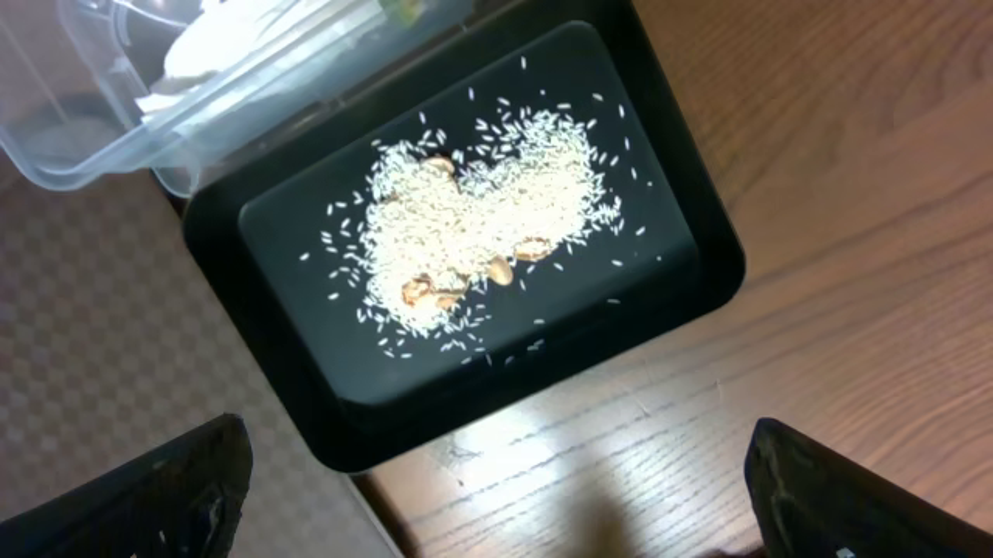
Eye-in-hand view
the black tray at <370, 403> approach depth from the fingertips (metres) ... 0.196
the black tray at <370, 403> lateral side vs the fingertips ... left
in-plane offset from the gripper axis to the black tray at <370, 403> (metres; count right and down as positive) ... (-0.082, 0.144)
